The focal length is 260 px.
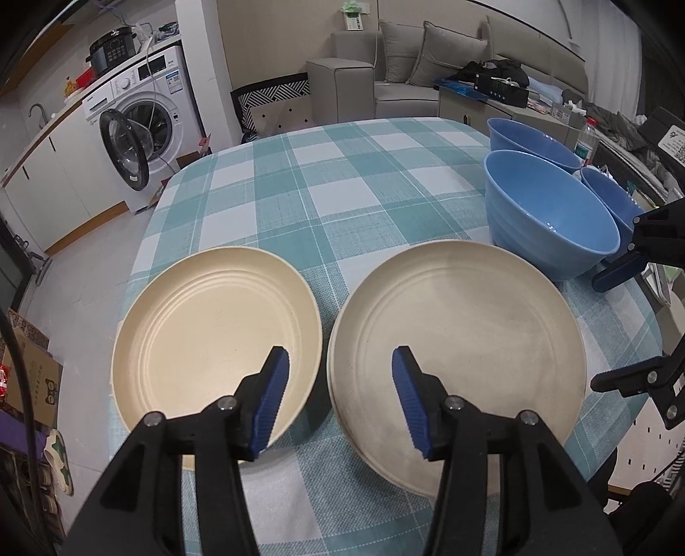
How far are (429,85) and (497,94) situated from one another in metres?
0.81

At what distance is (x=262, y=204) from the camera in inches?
12.78

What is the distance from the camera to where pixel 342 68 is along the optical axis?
822mm

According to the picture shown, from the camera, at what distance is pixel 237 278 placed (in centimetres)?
23.3

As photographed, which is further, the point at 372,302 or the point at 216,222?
the point at 216,222

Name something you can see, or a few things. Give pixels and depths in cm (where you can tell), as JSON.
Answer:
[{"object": "teal-and-white checked woven cloth", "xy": [343, 188], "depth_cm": 33.3}, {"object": "black electric cooker", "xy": [112, 49]}, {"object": "grey upholstered sofa", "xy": [411, 73], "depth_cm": 118.1}, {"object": "white front-loading washing machine", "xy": [141, 116]}]

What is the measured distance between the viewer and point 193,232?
0.30 metres

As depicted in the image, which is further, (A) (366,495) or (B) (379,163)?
(B) (379,163)

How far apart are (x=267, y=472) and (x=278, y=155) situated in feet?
1.49

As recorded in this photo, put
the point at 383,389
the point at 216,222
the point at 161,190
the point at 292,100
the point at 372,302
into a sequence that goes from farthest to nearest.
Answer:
the point at 292,100 → the point at 161,190 → the point at 216,222 → the point at 372,302 → the point at 383,389

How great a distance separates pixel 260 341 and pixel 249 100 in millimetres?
1830

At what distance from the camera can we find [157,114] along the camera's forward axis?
2.783 ft

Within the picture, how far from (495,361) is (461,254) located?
9.6 centimetres

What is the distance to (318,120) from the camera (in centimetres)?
145.3

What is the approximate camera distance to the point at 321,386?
18.0cm

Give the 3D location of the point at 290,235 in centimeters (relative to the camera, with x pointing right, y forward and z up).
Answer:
(-5.5, 28.2, 5.4)

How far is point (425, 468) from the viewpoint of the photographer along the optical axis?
0.406ft

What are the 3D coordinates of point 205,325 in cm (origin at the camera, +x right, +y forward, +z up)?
(-12.1, 21.2, -3.7)
